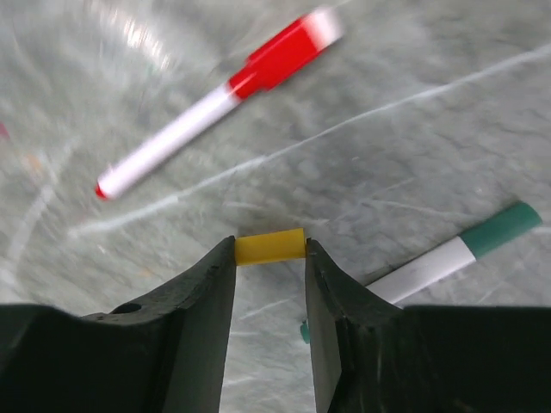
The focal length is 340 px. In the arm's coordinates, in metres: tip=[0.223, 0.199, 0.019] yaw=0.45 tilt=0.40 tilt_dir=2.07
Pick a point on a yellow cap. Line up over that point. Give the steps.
Yellow cap: at (284, 245)
Where the gripper would land: (269, 246)
Error right in the image ≈ 0.007 m
Error up in the image ≈ 0.001 m
Image right, in the arm's axes = (cos(yaw), sin(yaw)) = (cos(0.45), sin(0.45)) = (0.900, 0.435)
Image up, in the arm's axes = (-sin(yaw), cos(yaw)) = (-0.435, 0.900)
Move = error right * image right + error up * image up = 0.007 * (0.900, 0.435) + 0.001 * (-0.435, 0.900) = (0.006, 0.004) m
Target = tip + move = (0.223, 0.199) + (0.006, 0.004) = (0.229, 0.203) m
Length of the move = sqrt(0.006^2 + 0.004^2) = 0.007 m
Lined up to begin with (within 0.02 m)? 0.007 < 0.02, so yes
